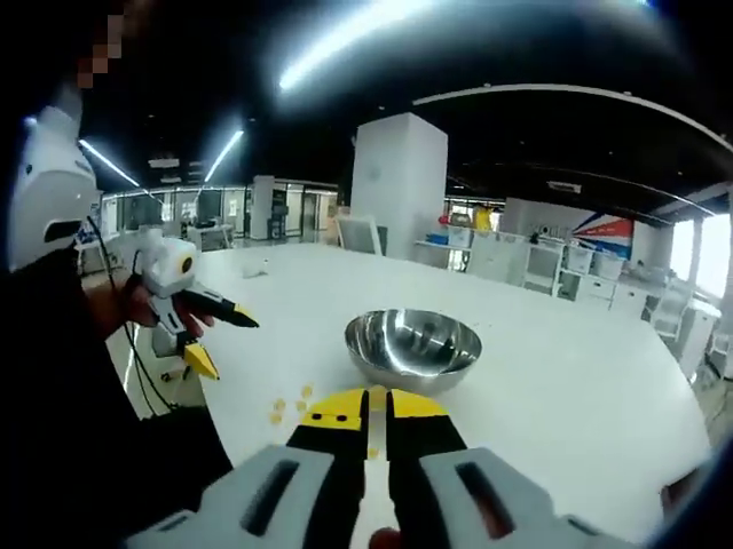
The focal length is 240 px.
What distance is the spot at [363, 241] from the camera at?
A) 1.70 m B) 2.61 m
=> A) 1.70 m
I need to know which is nearer the camera, the spot at [221, 195] or the spot at [237, 125].
A) the spot at [221, 195] B) the spot at [237, 125]
=> B) the spot at [237, 125]
What's the length of the vector from the spot at [544, 247] to the spot at [221, 195]?
A) 7.14 m B) 3.69 m
=> A) 7.14 m
I need to know which of the spot at [544, 247] and the spot at [371, 195] is farther from the camera.
A) the spot at [371, 195] B) the spot at [544, 247]
=> A) the spot at [371, 195]
Which lies at the greater depth: the spot at [394, 276] or the spot at [394, 260]?
A) the spot at [394, 276] B) the spot at [394, 260]
=> B) the spot at [394, 260]
Compute the norm of the vector from the spot at [394, 260] to the spot at [237, 125].
A) 1.37 m B) 2.37 m C) 7.10 m D) 4.11 m
=> D) 4.11 m
Let me check the distance from the spot at [371, 195] to the spot at [363, 241].
A) 3.56 m B) 1.99 m
=> B) 1.99 m
